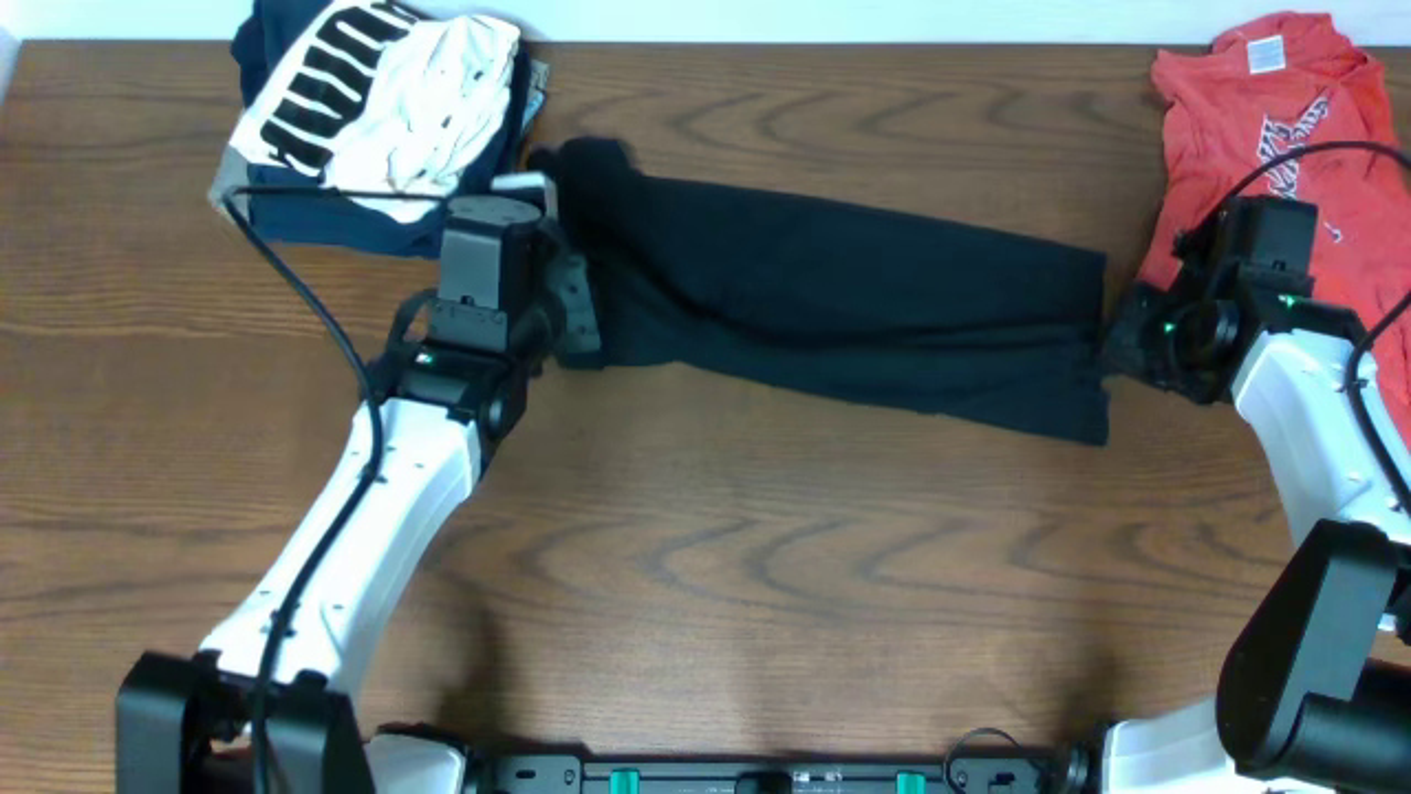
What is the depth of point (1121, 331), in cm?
78.3
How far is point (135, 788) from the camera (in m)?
0.414
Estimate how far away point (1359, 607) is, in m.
0.434
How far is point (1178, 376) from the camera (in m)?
0.749
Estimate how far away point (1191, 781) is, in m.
0.566
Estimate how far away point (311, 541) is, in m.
0.475
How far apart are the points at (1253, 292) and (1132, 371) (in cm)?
17.8
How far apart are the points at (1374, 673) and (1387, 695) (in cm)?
1.2
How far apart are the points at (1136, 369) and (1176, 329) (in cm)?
6.0
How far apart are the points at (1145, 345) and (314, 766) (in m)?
0.647
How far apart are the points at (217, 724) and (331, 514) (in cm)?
10.4
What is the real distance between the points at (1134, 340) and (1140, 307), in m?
0.026
